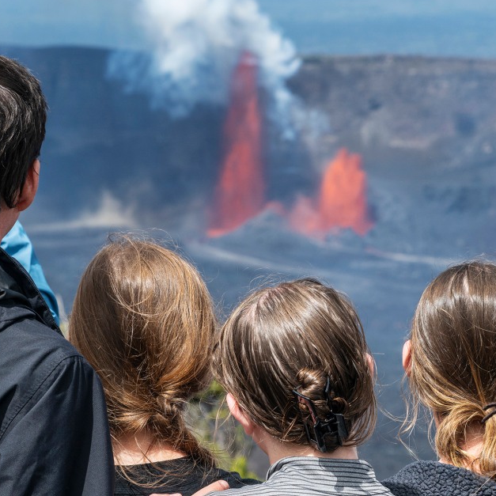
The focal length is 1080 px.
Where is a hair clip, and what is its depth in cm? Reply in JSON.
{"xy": [323, 423], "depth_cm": 121.7}
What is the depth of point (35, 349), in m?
1.106
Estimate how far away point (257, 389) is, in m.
1.255
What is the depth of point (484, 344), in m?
1.346
